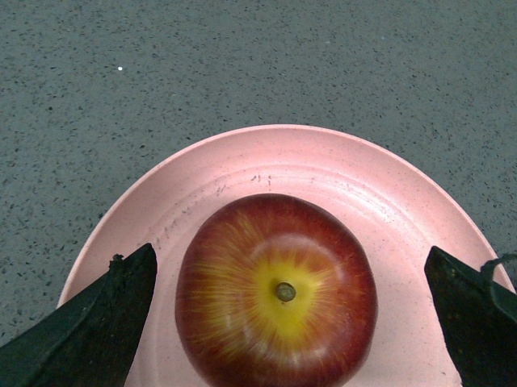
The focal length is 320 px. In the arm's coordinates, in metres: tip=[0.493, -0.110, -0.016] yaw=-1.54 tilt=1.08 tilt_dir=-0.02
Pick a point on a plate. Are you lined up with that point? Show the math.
Plate: pixel (399, 214)
Where the gripper would land if lowered vertically: (288, 261)
Offset right in the image ≈ 0.081 m
Offset up in the image ≈ 0.056 m
Image right, in the arm's axes = (cos(yaw), sin(yaw)) = (cos(-1.54), sin(-1.54)) = (0.031, -1.000)
Image up, in the arm's axes = (-sin(yaw), cos(yaw)) = (1.000, 0.031)
Move = offset right * image right + offset up * image up = 0.081 * (0.031, -1.000) + 0.056 * (1.000, 0.031) = (0.059, -0.079) m
Target = tip + move = (0.493, -0.110) + (0.059, -0.079) = (0.552, -0.189) m
Distance to move = sqrt(0.059^2 + (-0.079)^2) = 0.099 m
Lined up (within 0.02 m)? 0.099 >= 0.02, so no
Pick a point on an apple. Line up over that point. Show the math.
Apple: pixel (277, 294)
Where the gripper would land if lowered vertically: (288, 261)
Offset right in the image ≈ -0.003 m
Offset up in the image ≈ -0.011 m
Image right, in the arm's axes = (cos(yaw), sin(yaw)) = (cos(-1.54), sin(-1.54)) = (0.031, -1.000)
Image up, in the arm's axes = (-sin(yaw), cos(yaw)) = (1.000, 0.031)
Move = offset right * image right + offset up * image up = -0.003 * (0.031, -1.000) + (-0.011) * (1.000, 0.031) = (-0.011, 0.003) m
Target = tip + move = (0.493, -0.110) + (-0.011, 0.003) = (0.482, -0.107) m
Distance to move = sqrt((-0.011)^2 + 0.003^2) = 0.011 m
Lined up to begin with (within 0.02 m)? 0.011 < 0.02, so yes
